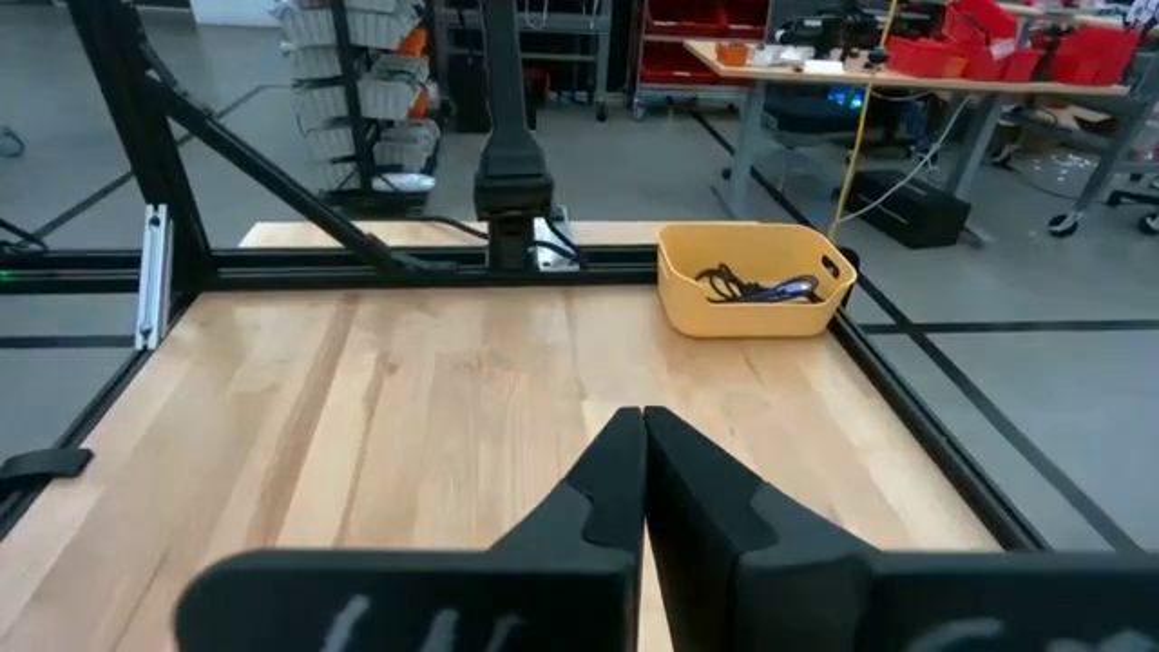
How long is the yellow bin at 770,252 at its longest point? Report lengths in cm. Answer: about 20.9 centimeters
